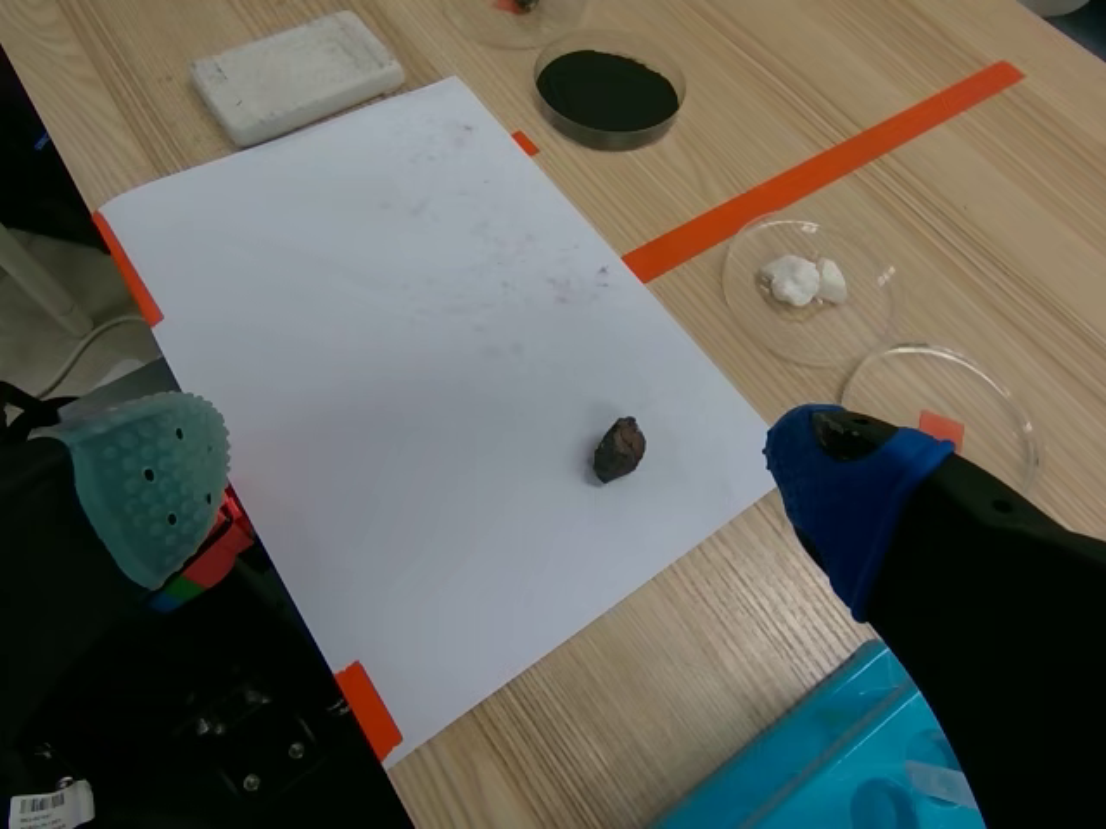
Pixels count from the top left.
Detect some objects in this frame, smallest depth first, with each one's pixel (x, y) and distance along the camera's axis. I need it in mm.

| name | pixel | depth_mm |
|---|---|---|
| blue plastic tray | [864, 750] | 234 |
| orange tape strip | [356, 686] | 250 |
| dark brown rock | [621, 449] | 278 |
| white paper sheet | [464, 432] | 298 |
| orange tape strip | [149, 310] | 313 |
| orange tape strip | [932, 423] | 318 |
| clear petri dish | [904, 384] | 327 |
| clear petri dish | [819, 334] | 335 |
| orange tape strip | [714, 227] | 360 |
| white rectangular block | [282, 83] | 362 |
| clear petri dish | [569, 106] | 386 |

